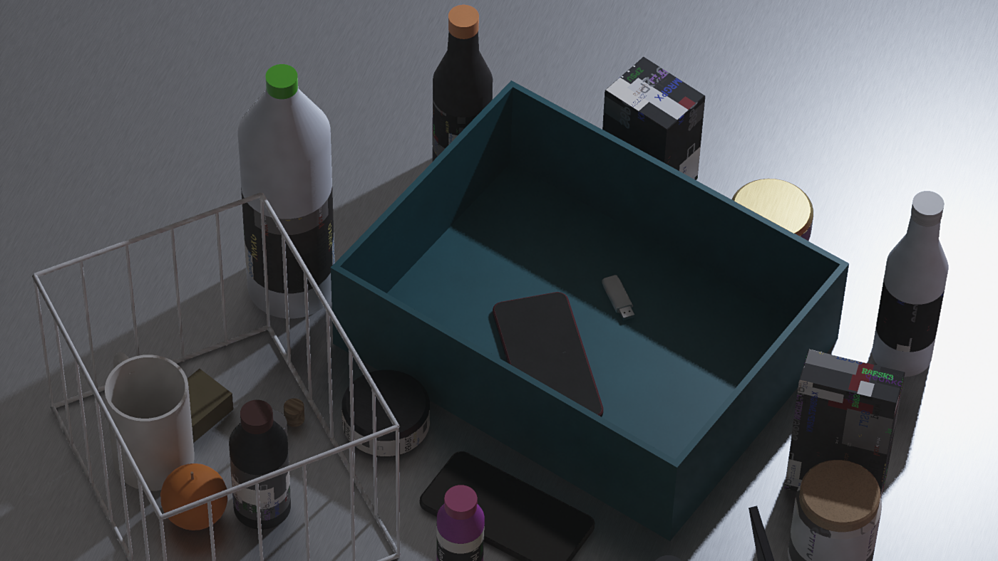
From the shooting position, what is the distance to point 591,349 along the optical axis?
136.34 inches

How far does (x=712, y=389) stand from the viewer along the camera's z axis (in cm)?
343.4

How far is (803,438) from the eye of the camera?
3.295 metres

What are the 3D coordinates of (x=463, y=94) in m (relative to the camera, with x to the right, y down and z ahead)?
(-0.035, -0.185, 3.479)

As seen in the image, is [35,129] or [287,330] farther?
[35,129]

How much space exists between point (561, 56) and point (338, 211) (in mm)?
315

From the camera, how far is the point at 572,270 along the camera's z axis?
3525mm

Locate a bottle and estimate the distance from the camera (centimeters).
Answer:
[912, 291], 334.8 centimeters

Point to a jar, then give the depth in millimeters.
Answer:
(835, 514), 3214 millimeters

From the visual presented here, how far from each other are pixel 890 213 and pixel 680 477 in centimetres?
47.3

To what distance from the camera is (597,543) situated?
3322 millimetres

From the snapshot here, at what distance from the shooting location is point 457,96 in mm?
3481

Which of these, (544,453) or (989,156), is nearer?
(544,453)

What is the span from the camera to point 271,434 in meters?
3.238

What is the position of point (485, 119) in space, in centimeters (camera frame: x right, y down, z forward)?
(-1.3, -16.0, 350.3)

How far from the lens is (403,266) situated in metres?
3.506

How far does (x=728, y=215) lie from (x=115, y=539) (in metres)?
0.675

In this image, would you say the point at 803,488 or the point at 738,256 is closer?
the point at 803,488

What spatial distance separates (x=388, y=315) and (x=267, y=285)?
135 mm
